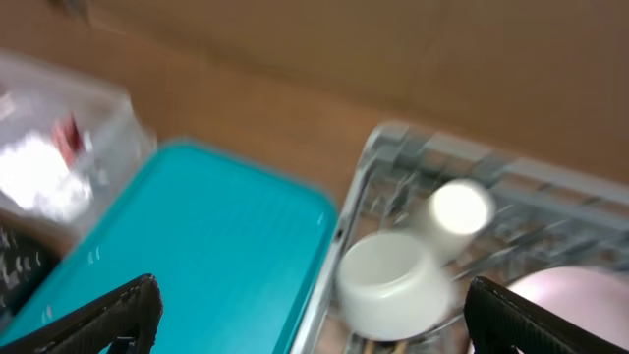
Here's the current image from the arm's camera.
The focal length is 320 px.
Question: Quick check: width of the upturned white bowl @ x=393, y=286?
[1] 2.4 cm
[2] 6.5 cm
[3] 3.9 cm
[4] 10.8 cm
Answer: 4

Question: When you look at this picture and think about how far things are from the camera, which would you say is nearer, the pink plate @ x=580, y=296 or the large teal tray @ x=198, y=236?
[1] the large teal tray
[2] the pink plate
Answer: 2

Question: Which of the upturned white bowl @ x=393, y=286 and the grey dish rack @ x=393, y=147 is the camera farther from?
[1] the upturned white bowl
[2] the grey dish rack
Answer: 2

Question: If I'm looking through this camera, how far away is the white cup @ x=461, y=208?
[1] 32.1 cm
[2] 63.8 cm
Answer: 1

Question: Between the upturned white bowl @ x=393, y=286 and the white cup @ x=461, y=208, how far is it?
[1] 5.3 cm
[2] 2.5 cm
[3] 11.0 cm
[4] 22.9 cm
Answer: 3

